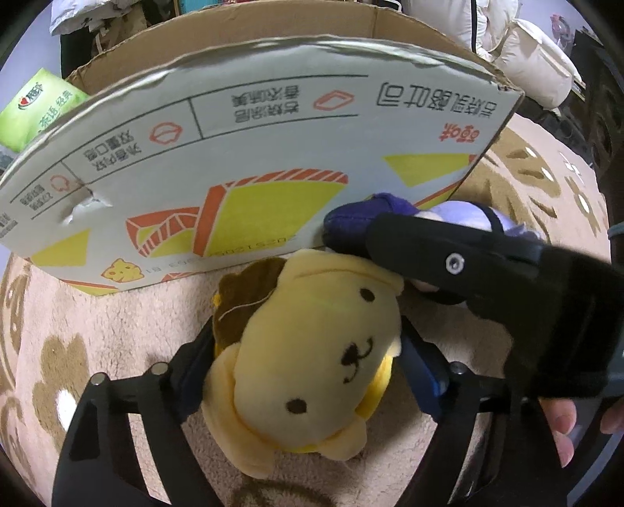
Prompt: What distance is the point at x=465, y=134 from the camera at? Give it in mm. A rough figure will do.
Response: 69 mm

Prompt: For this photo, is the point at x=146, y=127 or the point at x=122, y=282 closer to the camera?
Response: The point at x=146, y=127

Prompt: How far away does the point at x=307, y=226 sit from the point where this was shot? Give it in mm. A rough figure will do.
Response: 107 mm

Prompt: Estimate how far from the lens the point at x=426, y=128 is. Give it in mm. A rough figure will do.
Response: 65 mm

